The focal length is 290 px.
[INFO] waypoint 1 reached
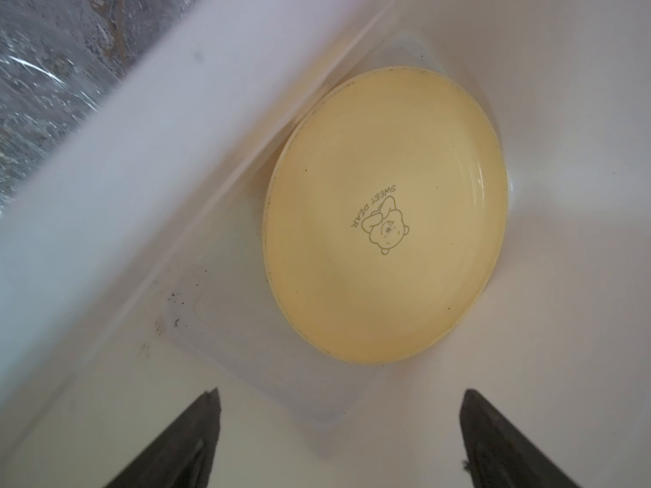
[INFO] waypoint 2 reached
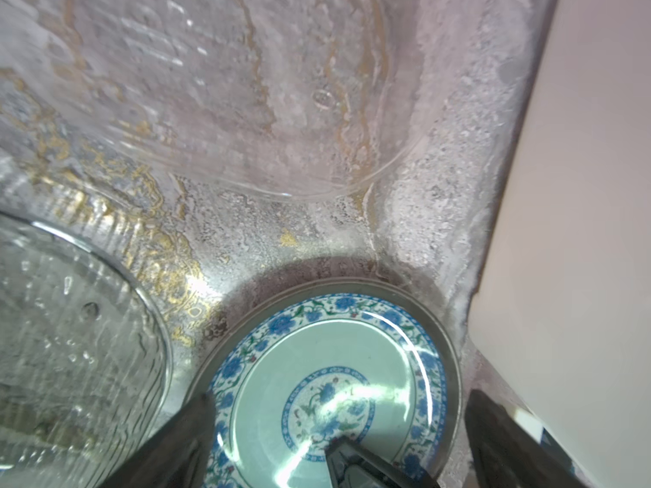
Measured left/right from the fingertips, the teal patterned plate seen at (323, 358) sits 0.8 centimetres to the left.
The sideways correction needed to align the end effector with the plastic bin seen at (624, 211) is 10.3 centimetres to the right.
